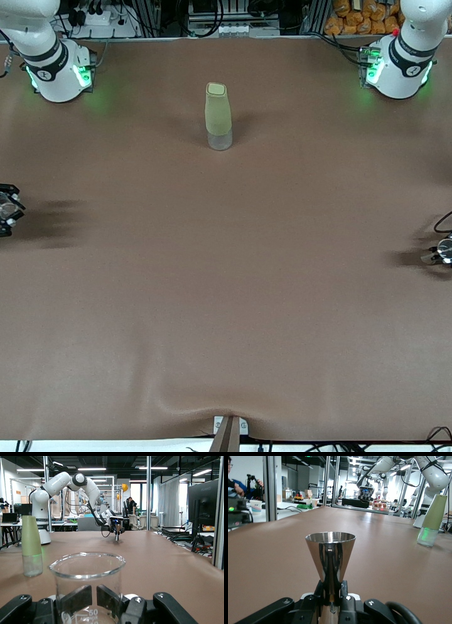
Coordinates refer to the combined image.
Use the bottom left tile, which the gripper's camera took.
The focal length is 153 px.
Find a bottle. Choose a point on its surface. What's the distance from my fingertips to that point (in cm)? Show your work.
Where the fingertips would meet: at (95, 585), depth ≈ 16.4 cm
Bottle: at (31, 547), depth ≈ 57.8 cm
Forward = object depth - fingertip depth = 57.8 - 16.4 = 41.4 cm
Right of the fingertips ≈ -27.1 cm
Down from the fingertips ≈ 0.8 cm
Distance = √(forward² + right² + down²) = √(41.4² + (-27.1)² + 0.8²) = 49.5 cm
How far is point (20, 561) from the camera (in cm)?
76.1
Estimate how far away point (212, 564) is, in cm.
68.0
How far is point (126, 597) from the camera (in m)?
0.119
